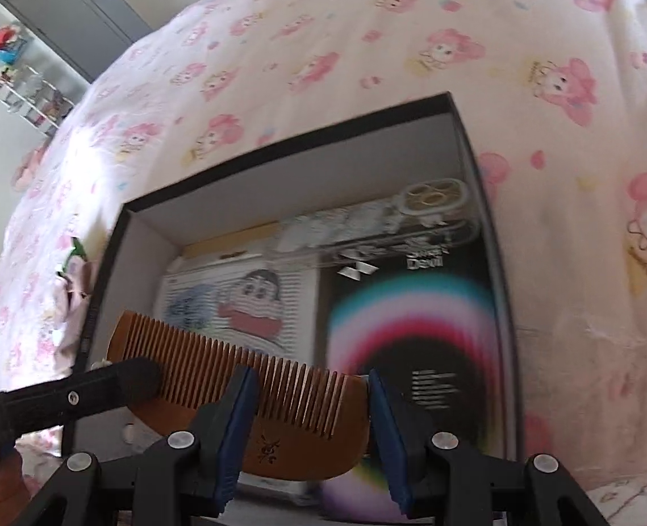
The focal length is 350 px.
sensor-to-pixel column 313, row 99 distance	382 mm.
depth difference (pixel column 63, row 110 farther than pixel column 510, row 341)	1689 mm.
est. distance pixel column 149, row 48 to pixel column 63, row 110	1707 mm.
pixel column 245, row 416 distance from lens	92 mm.
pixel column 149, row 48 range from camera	824 mm.
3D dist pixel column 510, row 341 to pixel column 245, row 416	103 mm.
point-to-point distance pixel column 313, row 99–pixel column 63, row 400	385 mm.
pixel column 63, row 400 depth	98 mm.
